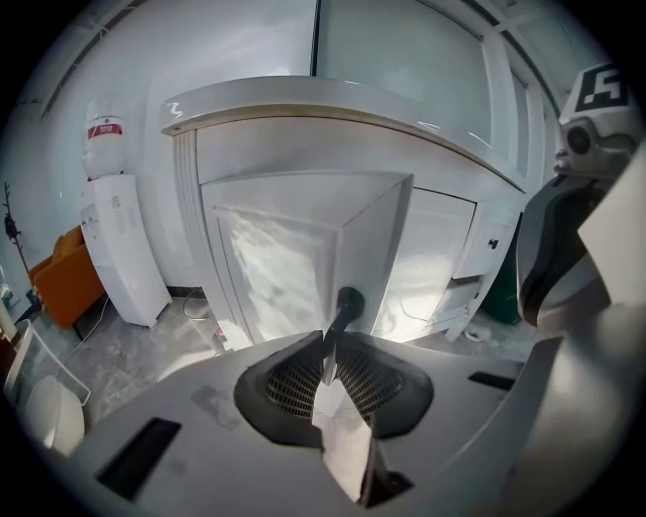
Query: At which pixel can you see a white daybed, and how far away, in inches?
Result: No white daybed in this image
Query: At which pixel can you see a white cabinet door, and how far away, in inches?
Result: (287, 259), 10.4 in
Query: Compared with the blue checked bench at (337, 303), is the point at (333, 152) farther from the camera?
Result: No blue checked bench visible
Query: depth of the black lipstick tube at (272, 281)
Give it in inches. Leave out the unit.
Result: Can't see any black lipstick tube
Query: Let me know the depth of the point at (267, 337). Give it in inches. Leave out the unit.
Result: 14.2
Query: Tell me how far into the scene the point at (441, 227) sits, measured from the camera. Give it in inches. Leave out the unit.
Result: 11.4
